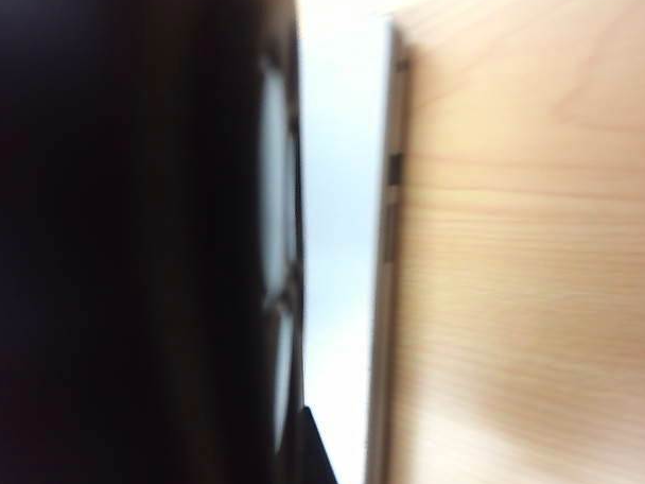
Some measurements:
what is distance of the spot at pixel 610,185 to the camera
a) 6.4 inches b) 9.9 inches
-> a
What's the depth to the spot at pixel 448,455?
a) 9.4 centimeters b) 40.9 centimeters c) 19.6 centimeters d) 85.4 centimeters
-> c
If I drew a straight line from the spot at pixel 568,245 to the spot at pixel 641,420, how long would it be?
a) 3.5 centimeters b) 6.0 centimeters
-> b
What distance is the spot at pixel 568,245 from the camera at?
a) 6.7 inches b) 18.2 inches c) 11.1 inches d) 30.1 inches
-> a
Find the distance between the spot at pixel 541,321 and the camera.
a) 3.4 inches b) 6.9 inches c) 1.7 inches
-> b
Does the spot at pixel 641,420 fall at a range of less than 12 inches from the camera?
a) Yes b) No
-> a
